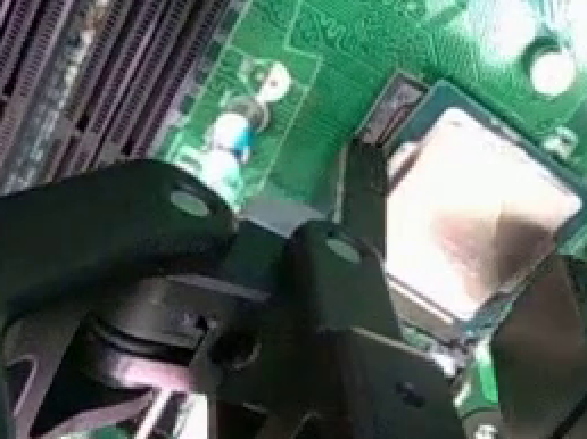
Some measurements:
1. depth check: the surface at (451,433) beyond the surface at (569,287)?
no
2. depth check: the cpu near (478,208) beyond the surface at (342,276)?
yes
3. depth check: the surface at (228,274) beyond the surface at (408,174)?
no
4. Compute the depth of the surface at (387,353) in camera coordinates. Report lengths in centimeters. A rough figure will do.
9 cm
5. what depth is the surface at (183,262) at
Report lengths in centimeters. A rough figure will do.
11 cm
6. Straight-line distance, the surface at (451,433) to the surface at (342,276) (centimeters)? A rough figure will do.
3 cm
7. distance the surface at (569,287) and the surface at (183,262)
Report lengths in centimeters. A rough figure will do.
7 cm
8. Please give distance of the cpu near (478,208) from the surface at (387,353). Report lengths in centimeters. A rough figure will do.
7 cm
